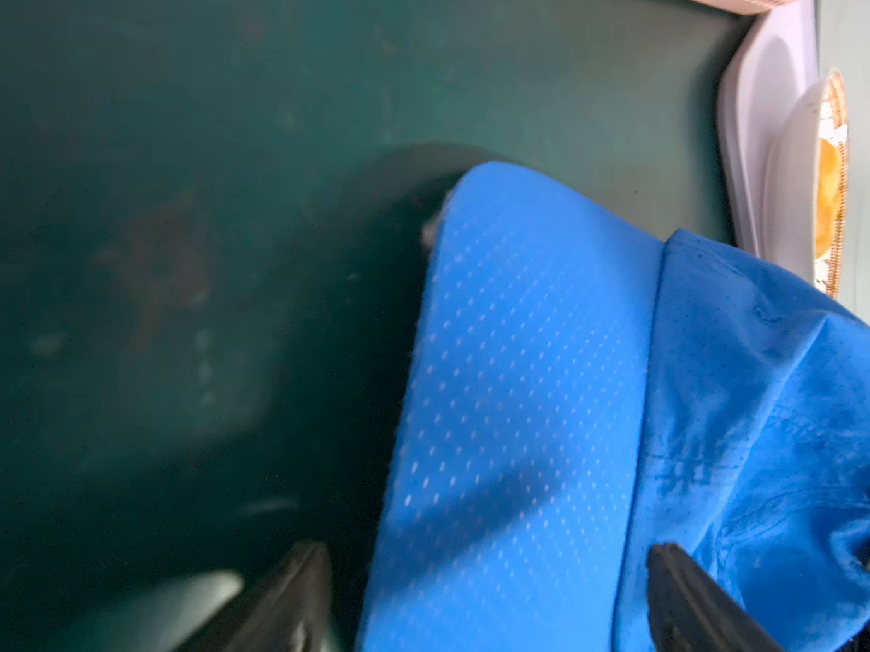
If a cloth were dragged sideways across the view toward the left, which would be the final one it met, the brim or the blue baseball cap at [646, 393]? Answer: The brim.
Supposing the image were spun a quarter turn twice, would the brim lie to the right or left of the blue baseball cap at [646, 393]? Answer: Right.
Scanning the photo from top to bottom, do you reach the brim before the blue baseball cap at [646, 393]? Answer: No.
When a scanner sweeps this picture from top to bottom, does it reach the blue baseball cap at [646, 393] earlier than the brim? Answer: Yes.
